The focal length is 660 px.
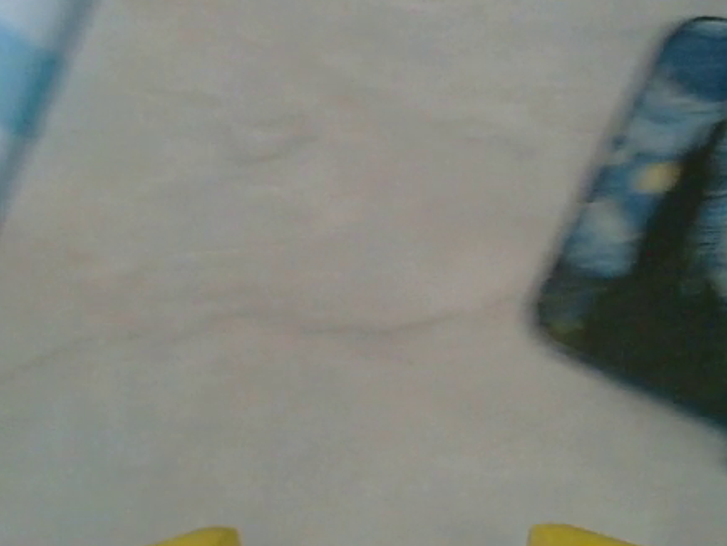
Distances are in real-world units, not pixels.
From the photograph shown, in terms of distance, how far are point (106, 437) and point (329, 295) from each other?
0.633 feet

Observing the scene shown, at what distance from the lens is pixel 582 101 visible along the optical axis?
326 millimetres

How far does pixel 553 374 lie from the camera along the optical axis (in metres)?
0.295

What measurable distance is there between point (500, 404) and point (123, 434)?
0.852 feet

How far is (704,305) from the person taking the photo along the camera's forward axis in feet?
0.665

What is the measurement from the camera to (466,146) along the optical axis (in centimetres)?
35.4

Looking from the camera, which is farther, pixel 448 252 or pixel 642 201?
pixel 448 252

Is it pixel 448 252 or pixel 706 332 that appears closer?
pixel 706 332

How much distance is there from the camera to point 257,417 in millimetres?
376

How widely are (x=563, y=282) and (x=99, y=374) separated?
35.0 cm

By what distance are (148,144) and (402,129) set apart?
0.727 feet

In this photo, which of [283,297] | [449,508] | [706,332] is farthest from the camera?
[283,297]

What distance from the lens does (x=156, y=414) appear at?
41.9 cm

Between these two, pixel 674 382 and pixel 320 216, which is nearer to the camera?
pixel 674 382

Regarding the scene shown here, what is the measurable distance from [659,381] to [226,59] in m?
0.385

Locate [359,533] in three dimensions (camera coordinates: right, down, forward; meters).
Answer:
(-0.002, 0.130, 0.322)

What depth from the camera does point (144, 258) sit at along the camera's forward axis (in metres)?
0.468

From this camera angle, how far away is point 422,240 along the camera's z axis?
352 millimetres

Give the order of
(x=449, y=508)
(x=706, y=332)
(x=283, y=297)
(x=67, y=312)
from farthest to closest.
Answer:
1. (x=67, y=312)
2. (x=283, y=297)
3. (x=449, y=508)
4. (x=706, y=332)

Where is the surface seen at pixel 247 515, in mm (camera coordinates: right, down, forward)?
(-65, 135, 361)

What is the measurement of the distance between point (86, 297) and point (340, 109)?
24.0cm

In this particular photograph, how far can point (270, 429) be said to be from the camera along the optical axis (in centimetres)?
36.9

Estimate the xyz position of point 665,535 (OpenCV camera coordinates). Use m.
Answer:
(0.121, 0.104, 0.254)
